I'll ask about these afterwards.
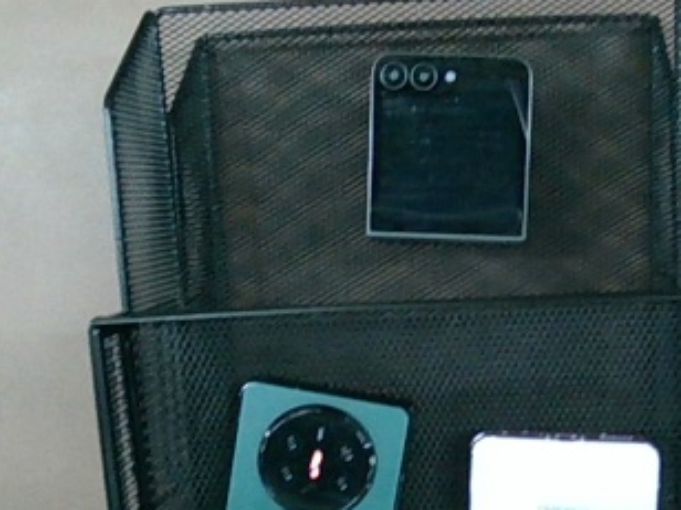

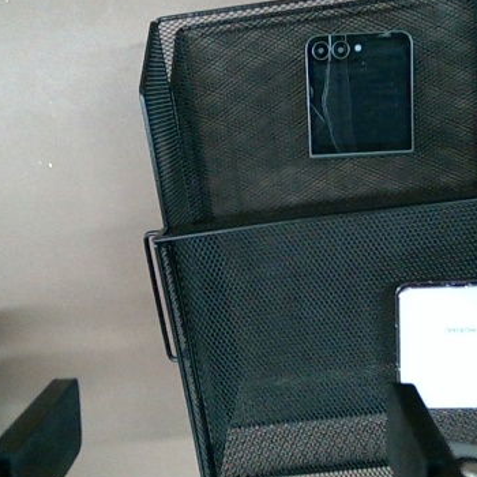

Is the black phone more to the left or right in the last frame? Right
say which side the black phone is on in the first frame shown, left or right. Right
